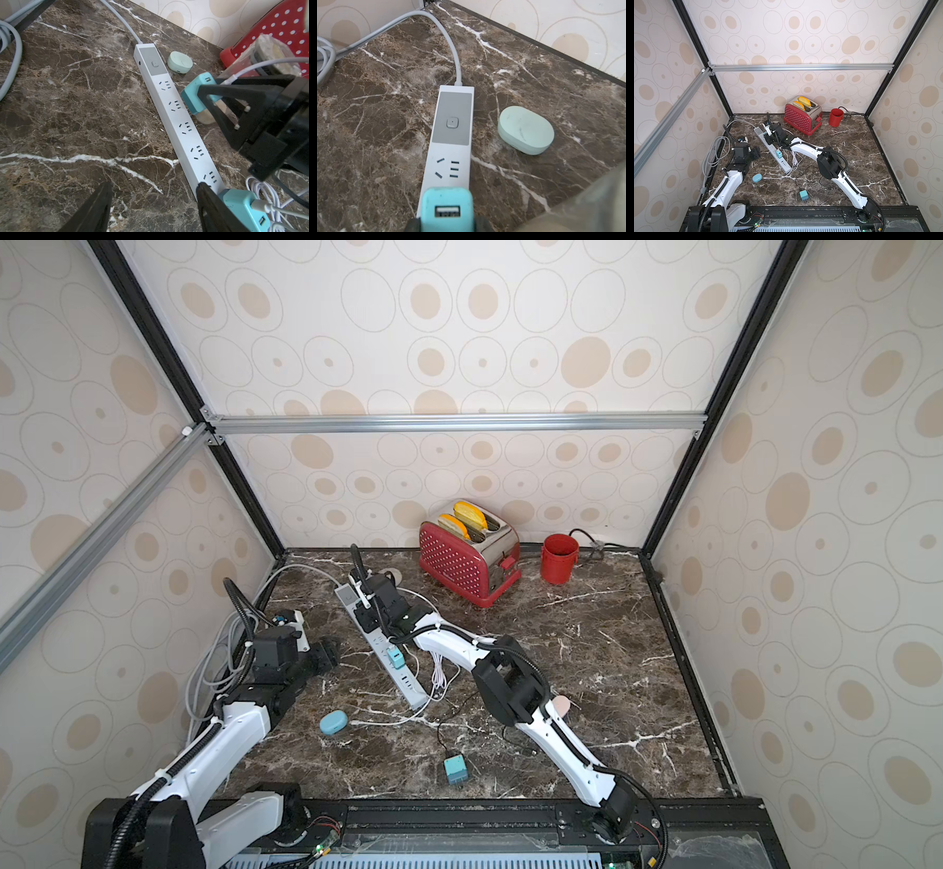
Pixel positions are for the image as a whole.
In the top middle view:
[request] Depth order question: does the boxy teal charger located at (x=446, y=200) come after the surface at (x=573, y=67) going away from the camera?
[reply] no
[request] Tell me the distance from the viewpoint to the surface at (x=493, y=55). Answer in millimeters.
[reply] Somewhere near 317 mm.
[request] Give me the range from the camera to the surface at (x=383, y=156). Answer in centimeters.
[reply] Its depth is about 21.4 cm.
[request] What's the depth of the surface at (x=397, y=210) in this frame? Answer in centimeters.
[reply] The depth is 18.4 cm.
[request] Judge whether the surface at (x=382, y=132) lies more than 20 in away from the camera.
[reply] no
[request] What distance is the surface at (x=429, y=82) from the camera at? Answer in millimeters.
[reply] The depth is 280 mm.
